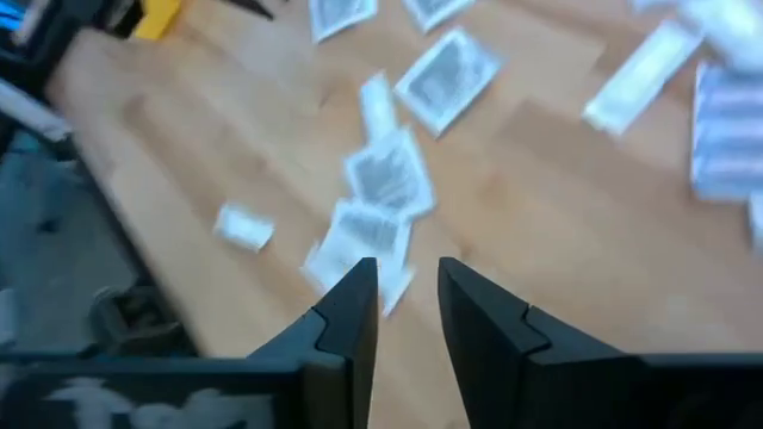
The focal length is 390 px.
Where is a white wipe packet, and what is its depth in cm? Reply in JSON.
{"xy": [626, 94], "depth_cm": 19.5}
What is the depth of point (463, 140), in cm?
23.1
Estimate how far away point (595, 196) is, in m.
0.192
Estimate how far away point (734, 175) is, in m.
0.167
